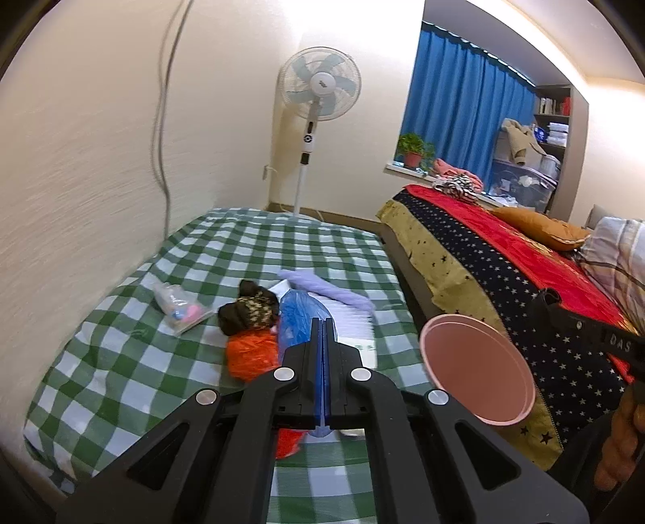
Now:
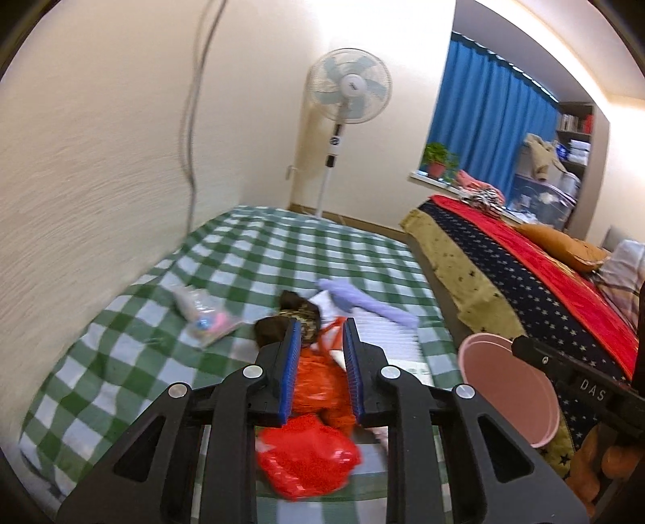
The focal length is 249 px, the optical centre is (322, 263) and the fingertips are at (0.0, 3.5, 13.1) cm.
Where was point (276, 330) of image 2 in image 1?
[234, 315]
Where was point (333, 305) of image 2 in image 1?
[291, 292]
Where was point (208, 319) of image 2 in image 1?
[181, 310]
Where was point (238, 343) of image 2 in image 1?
[208, 330]
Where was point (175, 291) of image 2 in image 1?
[154, 288]
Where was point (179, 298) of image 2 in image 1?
[157, 295]
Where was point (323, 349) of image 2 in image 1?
[278, 330]
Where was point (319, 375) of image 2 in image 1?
[272, 351]
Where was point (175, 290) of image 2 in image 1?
[154, 288]
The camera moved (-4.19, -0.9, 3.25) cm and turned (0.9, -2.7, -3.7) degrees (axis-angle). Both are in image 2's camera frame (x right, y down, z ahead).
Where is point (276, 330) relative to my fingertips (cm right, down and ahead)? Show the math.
Same point in image 1: (234, 315)
Lens distortion: too large to triangulate
Estimated depth: about 21.0 cm
Right of the camera: about -4.0 cm
Down from the camera: about 5.9 cm
From the fingertips = (right, down, depth) - fingertips = (-4.0, 5.9, 21.0) - (0.0, 3.5, 13.1) = (-4.0, 2.4, 7.9) cm
Is that point where the fingertips would close? no
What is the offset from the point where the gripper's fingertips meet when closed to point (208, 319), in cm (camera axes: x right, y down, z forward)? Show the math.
Same point in image 1: (181, 310)
Lens distortion: too large to triangulate
Estimated depth: about 24.5 cm
Right of the camera: about -12.4 cm
Down from the camera: about 6.1 cm
From the fingertips = (right, down, depth) - fingertips = (-12.4, 6.1, 24.5) - (0.0, 3.5, 13.1) = (-12.4, 2.6, 11.4) cm
Is that point where the fingertips would close? no
